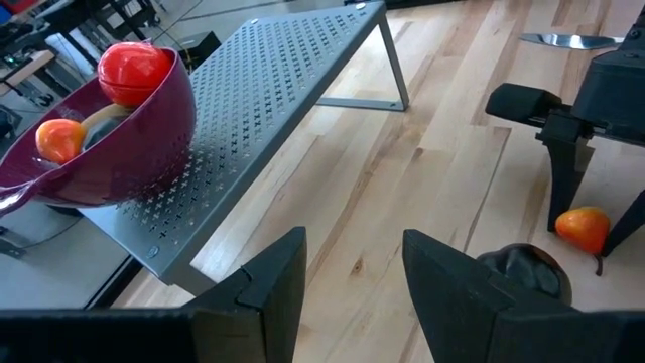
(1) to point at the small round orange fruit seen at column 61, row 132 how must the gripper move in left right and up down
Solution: 0.197 m to the left, then 0.012 m up
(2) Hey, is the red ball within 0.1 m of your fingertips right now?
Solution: no
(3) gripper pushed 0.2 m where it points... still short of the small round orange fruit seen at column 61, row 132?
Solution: no
